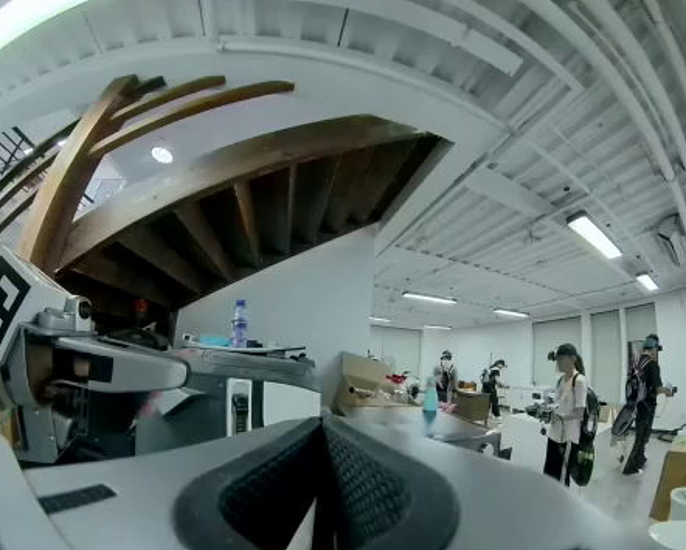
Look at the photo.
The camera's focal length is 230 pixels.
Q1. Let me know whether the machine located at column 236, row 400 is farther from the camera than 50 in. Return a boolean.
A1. false

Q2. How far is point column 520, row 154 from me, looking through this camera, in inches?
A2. about 59.0 in

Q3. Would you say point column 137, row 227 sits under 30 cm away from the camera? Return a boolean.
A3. false

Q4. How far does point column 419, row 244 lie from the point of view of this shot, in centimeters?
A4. about 314.6 cm

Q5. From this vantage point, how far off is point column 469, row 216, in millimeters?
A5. about 2376 mm

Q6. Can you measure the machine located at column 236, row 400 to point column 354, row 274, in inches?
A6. about 73.2 in

